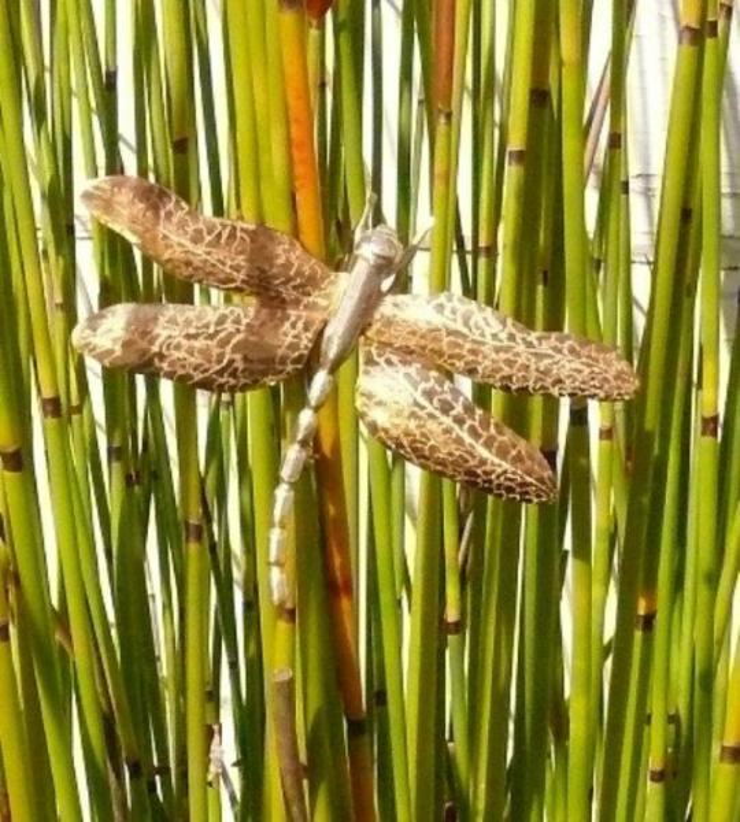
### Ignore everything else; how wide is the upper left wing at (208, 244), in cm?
2.1 cm.

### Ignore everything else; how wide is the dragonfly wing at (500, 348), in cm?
2.2 cm.

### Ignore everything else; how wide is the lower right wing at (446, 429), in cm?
2.6 cm.

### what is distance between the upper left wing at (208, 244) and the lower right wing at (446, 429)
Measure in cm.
9.5 cm.

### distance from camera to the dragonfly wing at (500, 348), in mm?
610 mm.

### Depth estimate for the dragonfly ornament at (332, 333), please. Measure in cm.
61.4 cm.

